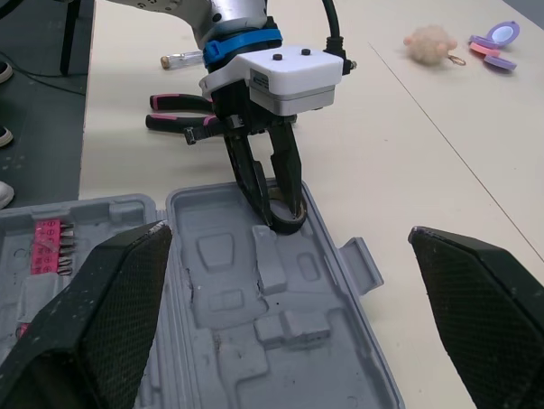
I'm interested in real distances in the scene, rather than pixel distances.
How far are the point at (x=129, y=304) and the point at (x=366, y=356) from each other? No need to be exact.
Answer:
199 millimeters
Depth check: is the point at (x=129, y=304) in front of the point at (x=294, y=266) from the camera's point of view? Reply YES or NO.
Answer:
YES
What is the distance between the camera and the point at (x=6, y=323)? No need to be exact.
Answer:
211 millimeters
